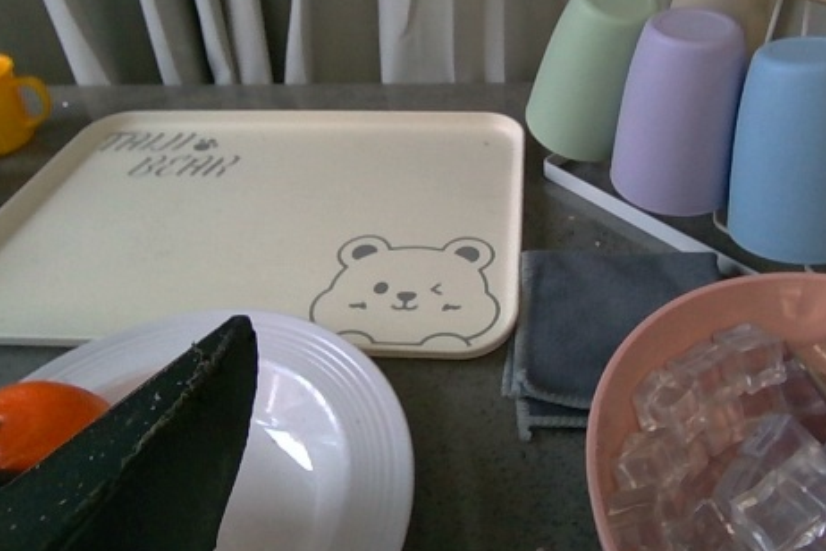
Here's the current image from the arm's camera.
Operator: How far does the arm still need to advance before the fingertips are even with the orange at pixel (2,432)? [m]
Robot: 0.098 meters
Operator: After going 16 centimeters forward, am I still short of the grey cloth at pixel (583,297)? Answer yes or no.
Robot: yes
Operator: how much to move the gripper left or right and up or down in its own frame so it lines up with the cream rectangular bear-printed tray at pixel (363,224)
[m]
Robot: left 0.101 meters; down 0.210 meters
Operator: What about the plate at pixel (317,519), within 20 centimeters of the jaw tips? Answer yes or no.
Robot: no
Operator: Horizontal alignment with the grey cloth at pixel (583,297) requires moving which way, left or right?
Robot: right
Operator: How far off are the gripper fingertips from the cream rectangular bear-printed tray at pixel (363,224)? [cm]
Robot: 41.5 centimeters
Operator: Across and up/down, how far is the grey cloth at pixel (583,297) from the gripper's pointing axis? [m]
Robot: right 0.044 meters; down 0.199 meters
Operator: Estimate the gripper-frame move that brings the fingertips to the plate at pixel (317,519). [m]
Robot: left 0.086 meters; down 0.217 meters; forward 0.119 meters
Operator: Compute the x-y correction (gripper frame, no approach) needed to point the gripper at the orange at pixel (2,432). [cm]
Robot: left 18.5 centimeters; down 13.6 centimeters
